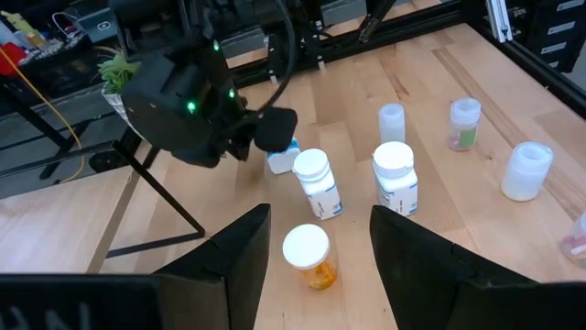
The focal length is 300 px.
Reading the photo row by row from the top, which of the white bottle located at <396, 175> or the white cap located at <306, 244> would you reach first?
the white bottle
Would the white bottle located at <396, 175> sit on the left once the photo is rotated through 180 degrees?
yes
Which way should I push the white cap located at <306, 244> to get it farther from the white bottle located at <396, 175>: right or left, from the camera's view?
left
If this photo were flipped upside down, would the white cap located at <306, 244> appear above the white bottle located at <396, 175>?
yes
